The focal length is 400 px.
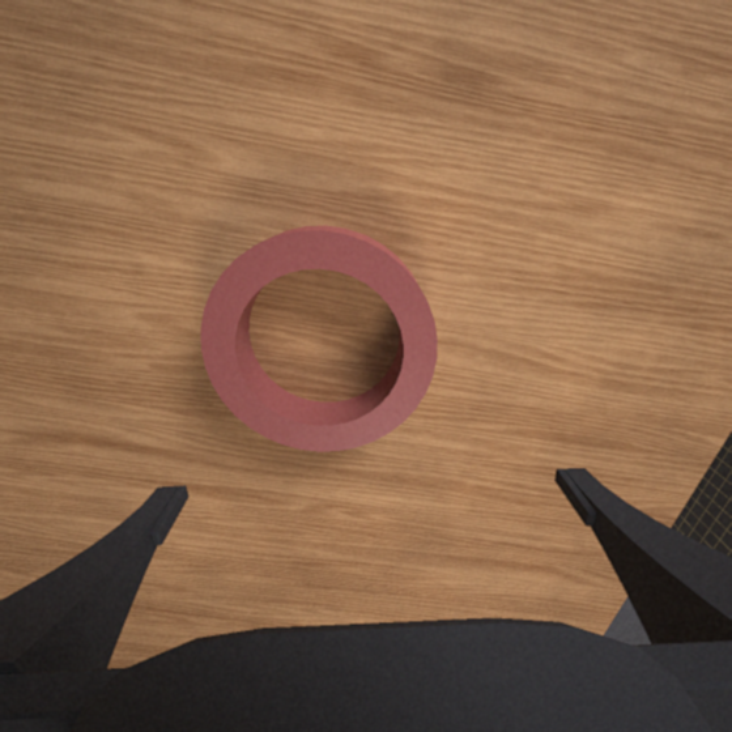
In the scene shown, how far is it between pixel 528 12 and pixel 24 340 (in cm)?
26.9

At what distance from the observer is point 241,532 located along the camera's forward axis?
257 mm

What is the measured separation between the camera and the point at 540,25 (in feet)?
0.504

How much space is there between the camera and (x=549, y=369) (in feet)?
0.694

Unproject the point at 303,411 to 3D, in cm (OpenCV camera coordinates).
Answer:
(-3.2, 2.3, 20.7)

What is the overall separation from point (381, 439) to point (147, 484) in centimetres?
14.3

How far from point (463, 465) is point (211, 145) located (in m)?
0.206

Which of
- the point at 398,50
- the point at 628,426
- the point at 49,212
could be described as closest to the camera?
the point at 398,50

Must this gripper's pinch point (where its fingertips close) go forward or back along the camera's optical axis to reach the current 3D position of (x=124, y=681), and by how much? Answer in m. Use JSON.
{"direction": "back", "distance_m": 0.067}

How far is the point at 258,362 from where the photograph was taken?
209 millimetres

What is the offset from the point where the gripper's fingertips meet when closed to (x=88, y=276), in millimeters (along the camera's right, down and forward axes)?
(-134, -75, 79)

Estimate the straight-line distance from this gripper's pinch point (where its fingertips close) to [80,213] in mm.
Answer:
177

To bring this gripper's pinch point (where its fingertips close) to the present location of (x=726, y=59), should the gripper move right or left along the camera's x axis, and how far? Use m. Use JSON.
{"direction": "right", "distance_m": 0.140}

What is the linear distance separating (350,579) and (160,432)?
15.9 centimetres

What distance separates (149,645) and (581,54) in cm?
43.7

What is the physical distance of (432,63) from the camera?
0.520 feet

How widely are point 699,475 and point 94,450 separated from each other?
355 mm

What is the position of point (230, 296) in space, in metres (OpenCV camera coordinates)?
(-0.058, -0.030, 0.171)

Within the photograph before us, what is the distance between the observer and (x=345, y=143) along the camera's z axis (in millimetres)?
169

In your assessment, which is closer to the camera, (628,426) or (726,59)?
(726,59)

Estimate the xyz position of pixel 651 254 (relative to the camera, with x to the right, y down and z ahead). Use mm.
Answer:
(134, -52, 188)

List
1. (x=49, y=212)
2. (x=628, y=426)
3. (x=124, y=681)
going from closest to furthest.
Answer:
(x=124, y=681), (x=49, y=212), (x=628, y=426)

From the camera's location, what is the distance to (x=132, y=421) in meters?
0.223

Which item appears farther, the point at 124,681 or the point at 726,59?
the point at 726,59

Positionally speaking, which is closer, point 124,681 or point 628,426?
point 124,681

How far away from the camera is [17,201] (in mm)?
178

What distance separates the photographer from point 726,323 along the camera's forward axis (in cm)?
20.2
